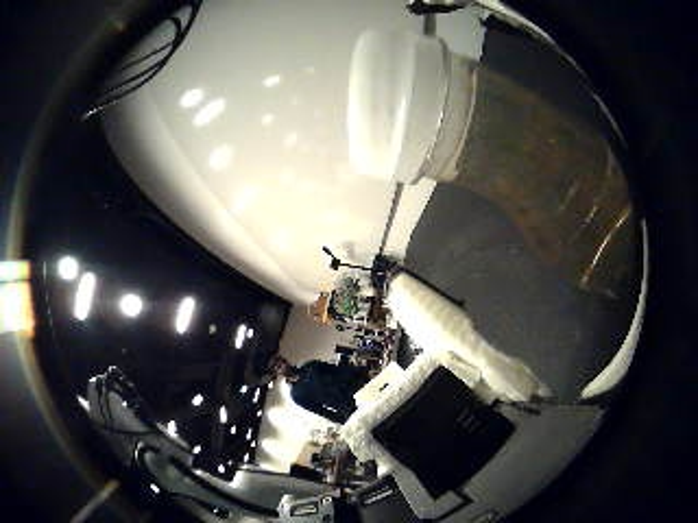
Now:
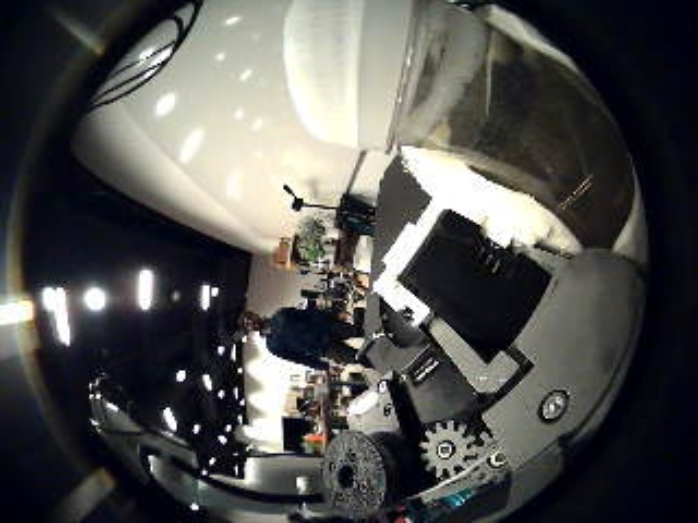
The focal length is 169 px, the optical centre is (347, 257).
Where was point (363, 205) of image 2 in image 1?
[393, 265]
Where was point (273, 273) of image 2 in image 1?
[309, 325]
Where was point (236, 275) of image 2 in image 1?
[273, 321]
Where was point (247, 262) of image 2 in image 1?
[285, 311]
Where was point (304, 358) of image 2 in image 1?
[326, 411]
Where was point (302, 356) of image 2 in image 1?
[324, 408]
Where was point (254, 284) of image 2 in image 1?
[289, 333]
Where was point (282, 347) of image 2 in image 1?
[305, 397]
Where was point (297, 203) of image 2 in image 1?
[335, 264]
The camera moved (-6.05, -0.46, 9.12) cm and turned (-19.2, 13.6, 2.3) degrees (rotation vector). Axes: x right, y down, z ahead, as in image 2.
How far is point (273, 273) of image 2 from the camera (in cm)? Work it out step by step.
Match in image 1: (309, 325)
Lens distortion: small
Corrected for the turn = (309, 325) rotated by (19.2, -13.6, -2.3) degrees = (270, 270)
Parallax in x = 270 − 273 = -3 px, too small to triangulate
Estimated depth ≈ 592.1 cm
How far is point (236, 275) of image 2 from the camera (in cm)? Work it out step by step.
Match in image 1: (273, 321)
Lens distortion: too large to triangulate
Estimated depth ≈ 516.2 cm
